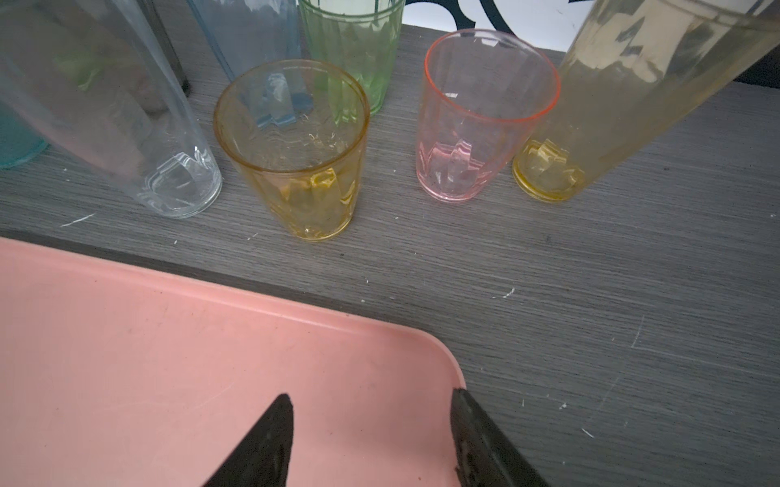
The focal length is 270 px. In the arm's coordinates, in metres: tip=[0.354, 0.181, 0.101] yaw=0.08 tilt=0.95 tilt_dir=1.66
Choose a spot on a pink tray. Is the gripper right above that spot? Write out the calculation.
Pink tray: pixel (147, 362)
Going straight down, the gripper lands at: (372, 400)
Offset right in the image ≈ -0.145 m
Offset up in the image ≈ 0.022 m
Image right, in the arm's axes = (cos(yaw), sin(yaw)) = (cos(0.08), sin(0.08)) = (0.997, 0.080)
Image up, in the arm's axes = (-sin(yaw), cos(yaw)) = (-0.080, 0.997)
Move = offset right × image right + offset up × image up = -0.145 × (0.997, 0.080) + 0.022 × (-0.080, 0.997) = (-0.146, 0.010) m
New position = tip + move = (0.354, 0.181) + (-0.146, 0.010) = (0.208, 0.191) m
Distance to move = √((-0.146)² + 0.010²) = 0.146 m
Lined up (within 0.02 m)? 0.146 ≥ 0.02, so no
